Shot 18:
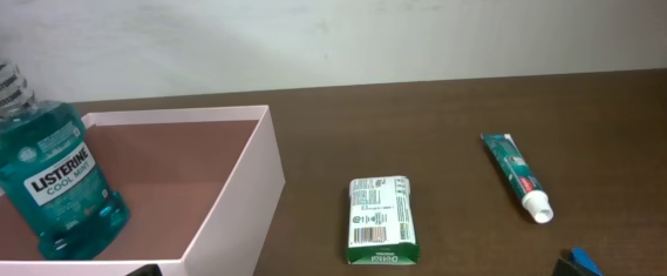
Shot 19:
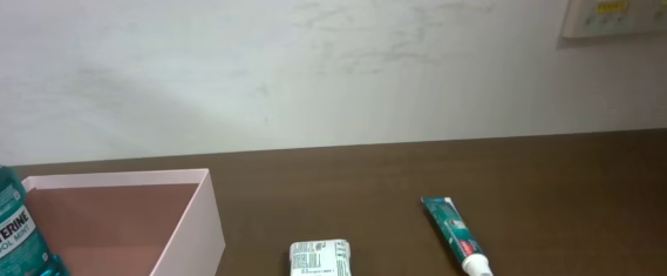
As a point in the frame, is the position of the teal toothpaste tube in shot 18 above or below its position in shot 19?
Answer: above
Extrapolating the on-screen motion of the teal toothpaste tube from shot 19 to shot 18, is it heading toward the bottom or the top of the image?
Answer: the top
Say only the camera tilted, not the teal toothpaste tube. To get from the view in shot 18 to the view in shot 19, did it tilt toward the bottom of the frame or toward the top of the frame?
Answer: toward the top of the frame
